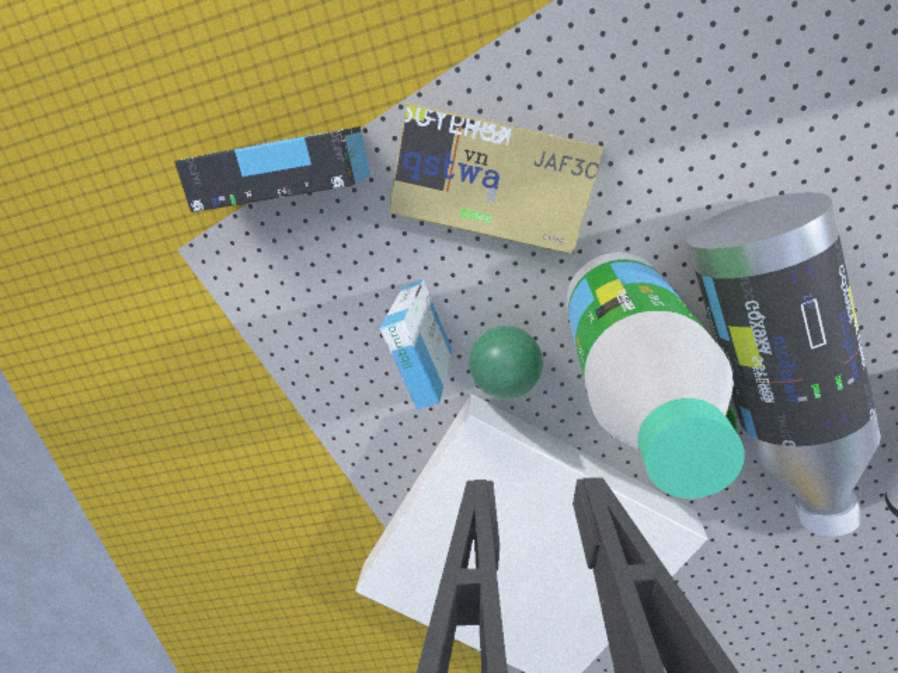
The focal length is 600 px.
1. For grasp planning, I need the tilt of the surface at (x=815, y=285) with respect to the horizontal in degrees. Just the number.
16
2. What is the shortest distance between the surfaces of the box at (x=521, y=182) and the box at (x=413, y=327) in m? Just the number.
0.04
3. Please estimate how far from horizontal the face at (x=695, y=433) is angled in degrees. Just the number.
0
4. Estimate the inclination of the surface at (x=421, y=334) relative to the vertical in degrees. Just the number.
0
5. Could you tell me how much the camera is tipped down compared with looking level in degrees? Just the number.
67
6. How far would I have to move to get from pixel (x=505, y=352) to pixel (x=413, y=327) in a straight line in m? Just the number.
0.05
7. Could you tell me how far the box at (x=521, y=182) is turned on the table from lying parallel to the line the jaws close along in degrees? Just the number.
12
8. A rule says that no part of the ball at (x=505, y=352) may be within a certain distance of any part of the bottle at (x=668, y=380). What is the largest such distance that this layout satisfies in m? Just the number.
0.02
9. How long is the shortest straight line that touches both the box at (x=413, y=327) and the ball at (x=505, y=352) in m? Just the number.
0.01
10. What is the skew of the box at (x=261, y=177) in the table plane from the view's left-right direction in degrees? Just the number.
10
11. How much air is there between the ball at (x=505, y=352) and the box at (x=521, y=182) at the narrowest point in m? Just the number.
0.05
